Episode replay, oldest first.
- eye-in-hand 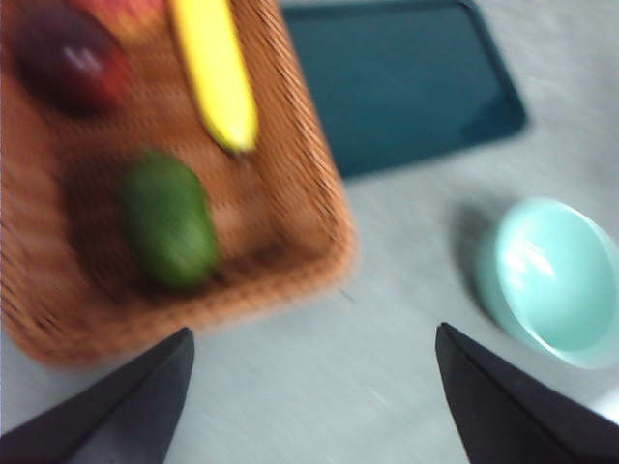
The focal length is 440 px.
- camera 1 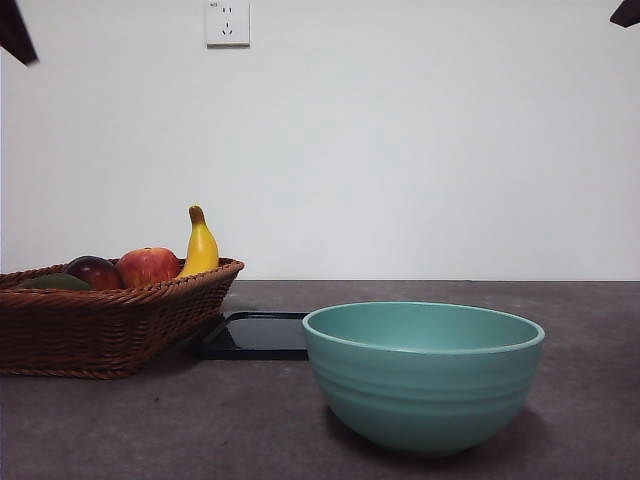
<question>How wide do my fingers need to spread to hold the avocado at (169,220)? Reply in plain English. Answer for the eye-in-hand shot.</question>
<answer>Approximately 0.051 meters.</answer>
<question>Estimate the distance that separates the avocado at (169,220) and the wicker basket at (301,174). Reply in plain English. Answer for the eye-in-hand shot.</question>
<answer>That's roughly 0.096 meters.</answer>
